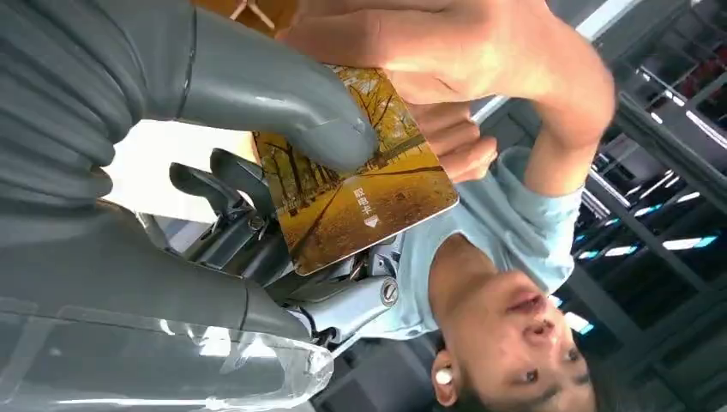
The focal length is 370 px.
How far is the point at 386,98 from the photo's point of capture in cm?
13.0

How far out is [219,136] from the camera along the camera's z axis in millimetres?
521

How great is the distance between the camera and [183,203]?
583 mm

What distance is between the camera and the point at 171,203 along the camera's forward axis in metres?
0.562
